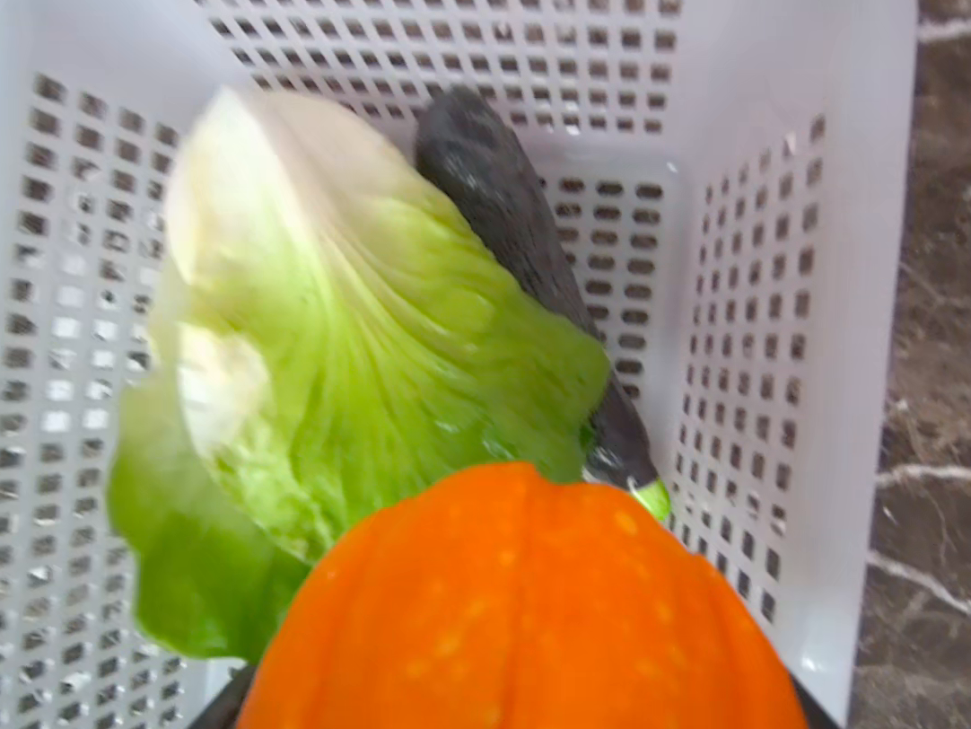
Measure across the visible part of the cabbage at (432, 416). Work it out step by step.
True span: about 13.3 cm
Endpoints: (151, 355), (587, 451)
Span in the image = sqrt((587 - 151)^2 + (451 - 355)^2) = 446 px
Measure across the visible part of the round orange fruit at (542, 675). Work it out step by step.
True span: about 6.2 cm
Endpoints: (258, 675), (789, 675)
Span in the image = 789 - 258 = 531 px
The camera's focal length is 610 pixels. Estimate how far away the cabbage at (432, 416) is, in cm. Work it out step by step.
Distance from the camera = focal length * true span / span in the image = 610 * 13.3 / 446 = 18.2 cm
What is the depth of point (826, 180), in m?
0.148
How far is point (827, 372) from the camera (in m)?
0.142
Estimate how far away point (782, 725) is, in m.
0.067
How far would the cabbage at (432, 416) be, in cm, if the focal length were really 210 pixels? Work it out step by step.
Distance from the camera = focal length * true span / span in the image = 210 * 13.3 / 446 = 6.3 cm
